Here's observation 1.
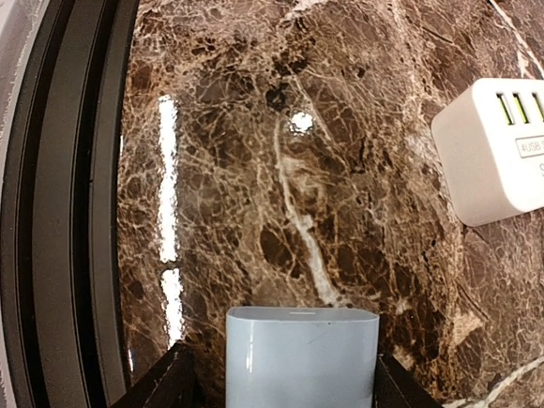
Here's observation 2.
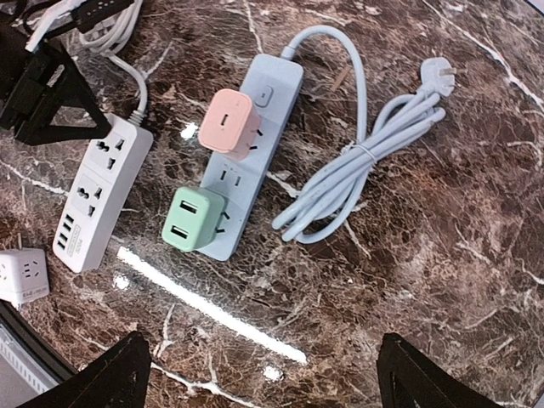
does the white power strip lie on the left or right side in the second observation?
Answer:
Left
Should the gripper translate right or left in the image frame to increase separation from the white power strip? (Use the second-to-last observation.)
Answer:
Left
